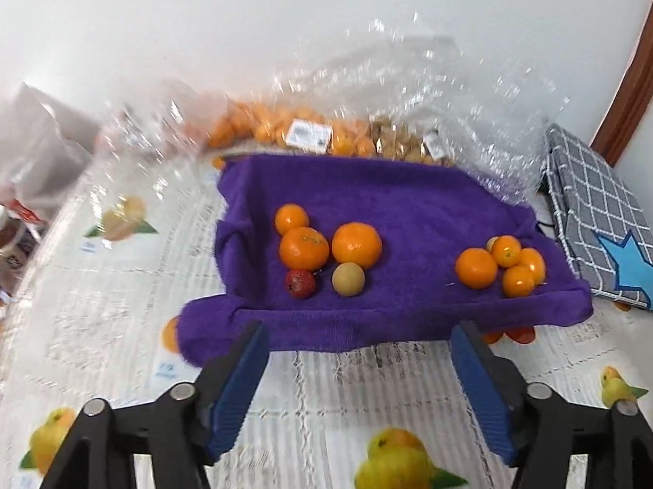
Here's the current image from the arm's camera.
1. If we want the pale brownish round fruit at 349,279 and the blue star less likely to touch, which way should the pale brownish round fruit at 349,279 be nudged sideways in the picture, right or left?
left
2. After rotating the image 360 degrees, does the small red fruit at 299,279 appear to the left of the blue star?
yes
